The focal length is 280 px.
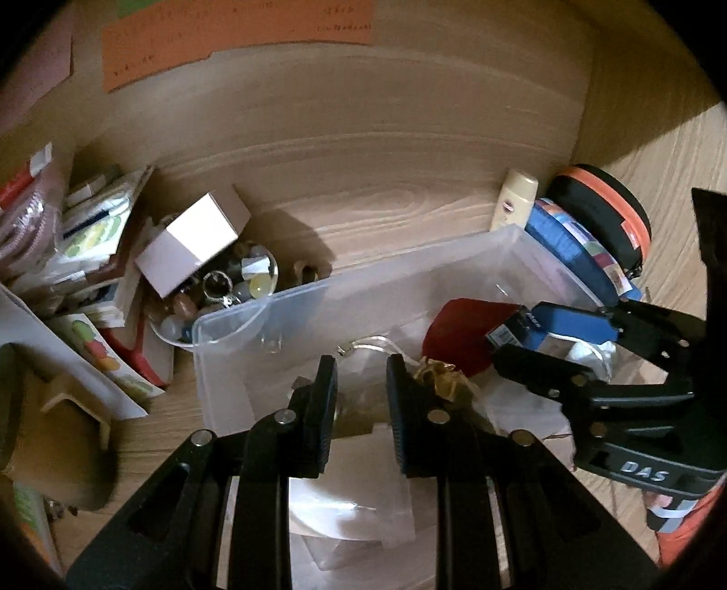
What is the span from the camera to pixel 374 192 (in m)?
0.249

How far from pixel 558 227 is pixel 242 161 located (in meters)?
0.322

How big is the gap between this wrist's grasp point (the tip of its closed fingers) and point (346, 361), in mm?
81

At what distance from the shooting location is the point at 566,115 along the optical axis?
23.5 cm

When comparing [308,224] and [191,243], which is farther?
[308,224]

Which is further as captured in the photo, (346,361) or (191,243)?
(346,361)

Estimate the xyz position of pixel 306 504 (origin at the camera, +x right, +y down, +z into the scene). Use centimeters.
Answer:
(-2.4, 9.0, 9.3)

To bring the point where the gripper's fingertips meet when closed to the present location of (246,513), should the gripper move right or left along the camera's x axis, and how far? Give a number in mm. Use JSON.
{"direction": "left", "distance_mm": 25}

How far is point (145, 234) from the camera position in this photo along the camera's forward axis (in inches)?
6.02

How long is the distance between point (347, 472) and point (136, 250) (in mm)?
182

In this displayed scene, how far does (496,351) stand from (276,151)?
0.205 meters

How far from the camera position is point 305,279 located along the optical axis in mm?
249

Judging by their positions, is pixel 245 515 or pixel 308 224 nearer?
pixel 245 515

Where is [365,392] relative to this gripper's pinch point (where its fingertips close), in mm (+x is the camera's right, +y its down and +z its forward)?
(3, 36, 61)

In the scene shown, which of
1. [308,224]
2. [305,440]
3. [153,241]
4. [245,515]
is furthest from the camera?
[308,224]

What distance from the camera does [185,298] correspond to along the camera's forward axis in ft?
0.511

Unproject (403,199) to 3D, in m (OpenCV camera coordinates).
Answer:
(0.041, -0.094, 0.266)

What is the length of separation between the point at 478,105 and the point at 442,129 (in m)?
0.050

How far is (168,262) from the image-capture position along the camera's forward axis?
0.144 metres

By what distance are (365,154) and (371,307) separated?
13.1 cm

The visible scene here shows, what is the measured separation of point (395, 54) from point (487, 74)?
9.9 centimetres

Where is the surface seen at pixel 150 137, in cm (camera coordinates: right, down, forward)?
(-15.6, -11.6, 13.7)

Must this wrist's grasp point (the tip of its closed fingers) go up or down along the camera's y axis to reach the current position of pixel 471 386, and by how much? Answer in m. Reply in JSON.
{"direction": "down", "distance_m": 0.020}

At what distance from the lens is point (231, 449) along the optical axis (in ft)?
0.224

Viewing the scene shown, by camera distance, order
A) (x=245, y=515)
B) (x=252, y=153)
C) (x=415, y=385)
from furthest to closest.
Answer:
(x=252, y=153), (x=415, y=385), (x=245, y=515)

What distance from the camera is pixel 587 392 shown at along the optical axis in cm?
7.8

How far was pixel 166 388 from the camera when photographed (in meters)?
0.179
